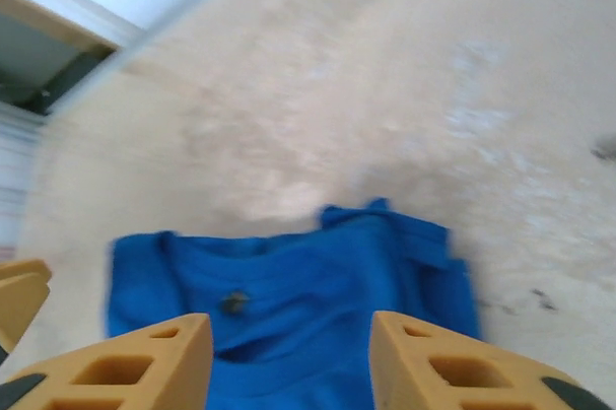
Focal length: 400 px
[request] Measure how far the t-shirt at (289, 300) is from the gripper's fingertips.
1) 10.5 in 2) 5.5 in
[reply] 2)
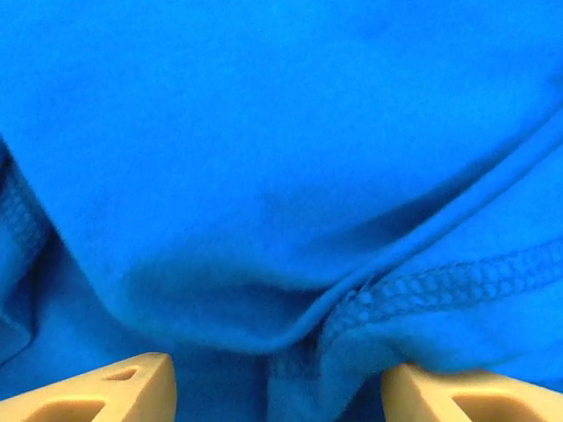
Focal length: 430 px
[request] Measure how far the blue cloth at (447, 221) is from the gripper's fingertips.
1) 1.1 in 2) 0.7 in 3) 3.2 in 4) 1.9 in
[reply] 4)
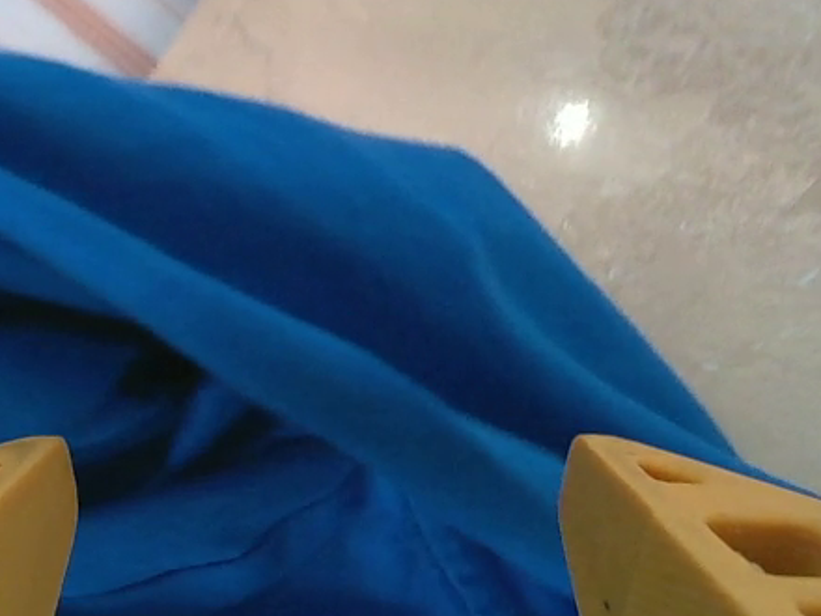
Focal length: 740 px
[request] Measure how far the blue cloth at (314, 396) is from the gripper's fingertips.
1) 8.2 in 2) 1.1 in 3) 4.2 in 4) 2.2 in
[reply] 2)
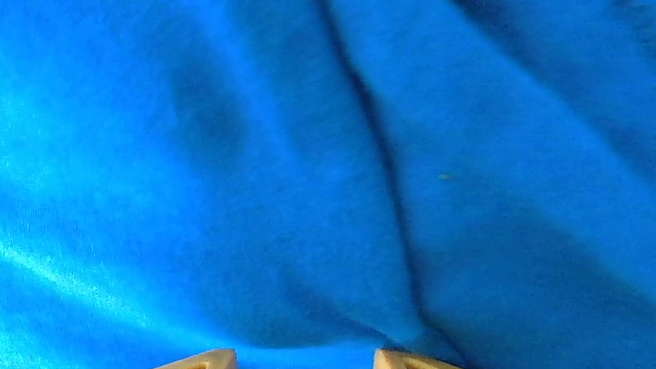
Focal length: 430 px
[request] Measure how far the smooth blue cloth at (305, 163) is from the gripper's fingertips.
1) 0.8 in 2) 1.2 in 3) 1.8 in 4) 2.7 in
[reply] 3)
